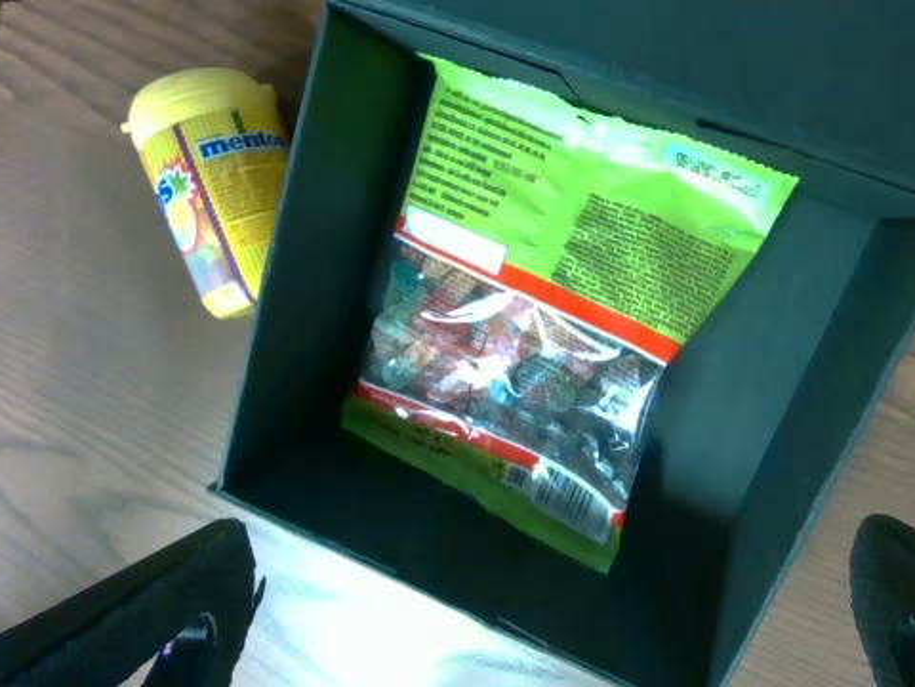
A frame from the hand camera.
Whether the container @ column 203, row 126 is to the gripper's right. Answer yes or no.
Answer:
No
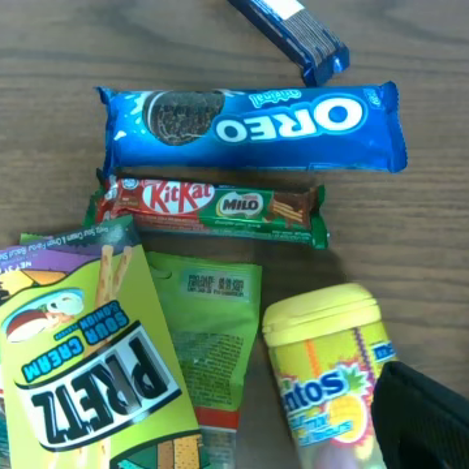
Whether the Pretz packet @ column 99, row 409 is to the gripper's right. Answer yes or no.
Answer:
No
